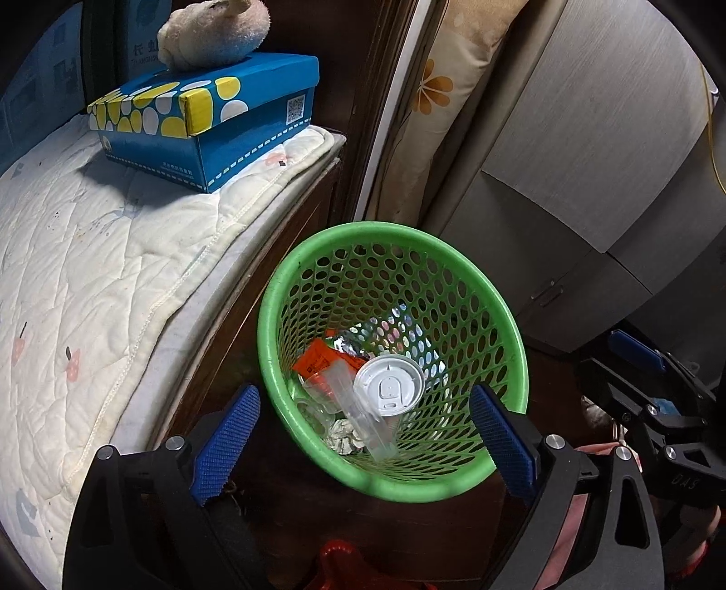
Compare the depth of the spot at pixel x=350, y=268 and the spot at pixel x=411, y=167. Which is farther? Format: JSON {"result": "spot at pixel x=411, y=167"}
Say the depth of the spot at pixel x=523, y=375. (Unit: centimeters) Format: JSON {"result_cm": 25.7}
Please report the distance between the lens and the spot at pixel x=439, y=363. (Unit: centimeters) Format: JSON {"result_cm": 38.9}
